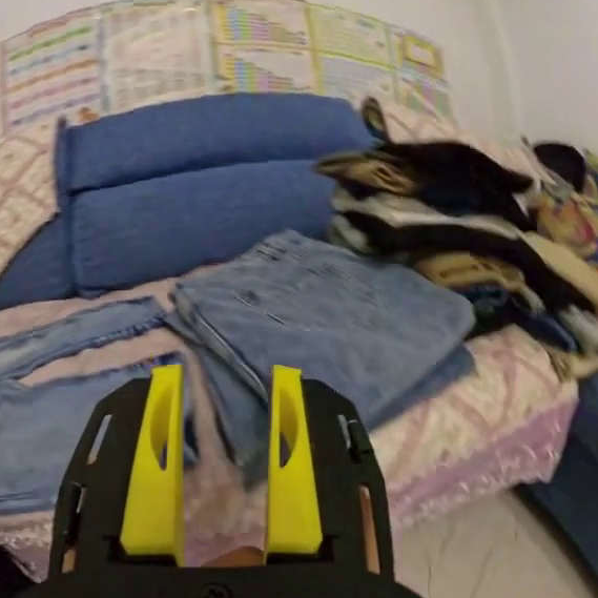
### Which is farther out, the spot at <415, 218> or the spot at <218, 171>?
the spot at <218, 171>

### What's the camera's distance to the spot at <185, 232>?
85.1 centimetres

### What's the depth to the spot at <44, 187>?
73.4 centimetres

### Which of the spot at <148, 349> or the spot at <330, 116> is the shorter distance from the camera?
the spot at <148, 349>

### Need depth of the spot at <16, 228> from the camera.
67.3 centimetres

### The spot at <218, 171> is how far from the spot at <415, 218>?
68.8 centimetres

